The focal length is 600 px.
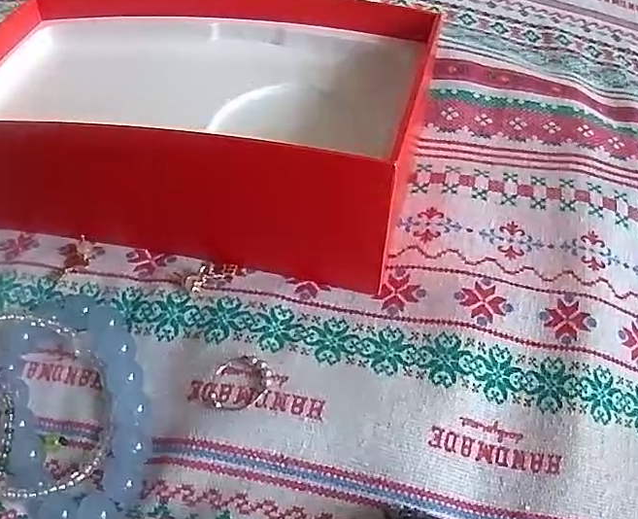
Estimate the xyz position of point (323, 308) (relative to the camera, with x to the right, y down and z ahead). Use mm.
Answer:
(2, 16, 190)

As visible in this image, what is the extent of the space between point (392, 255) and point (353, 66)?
0.230 feet

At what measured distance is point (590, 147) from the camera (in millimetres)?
230

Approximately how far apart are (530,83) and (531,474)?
17.8 cm

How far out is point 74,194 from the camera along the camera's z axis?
0.192 m

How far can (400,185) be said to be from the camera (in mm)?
177

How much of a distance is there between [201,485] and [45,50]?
0.194 meters

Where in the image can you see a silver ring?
[242, 381]

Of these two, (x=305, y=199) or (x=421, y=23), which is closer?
(x=305, y=199)

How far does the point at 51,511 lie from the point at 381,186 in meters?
0.128

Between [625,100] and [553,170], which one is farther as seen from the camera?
[625,100]

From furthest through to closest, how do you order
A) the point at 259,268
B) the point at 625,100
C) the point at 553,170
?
1. the point at 625,100
2. the point at 553,170
3. the point at 259,268

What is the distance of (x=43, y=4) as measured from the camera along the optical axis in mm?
236

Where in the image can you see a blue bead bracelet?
(99, 407)

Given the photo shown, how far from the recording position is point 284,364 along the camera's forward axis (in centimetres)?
17.3

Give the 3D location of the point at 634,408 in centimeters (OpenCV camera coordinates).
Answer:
(9.9, 4.2, 16.5)

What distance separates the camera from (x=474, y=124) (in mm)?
245

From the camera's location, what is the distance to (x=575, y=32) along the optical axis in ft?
1.016

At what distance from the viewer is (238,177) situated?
0.167m
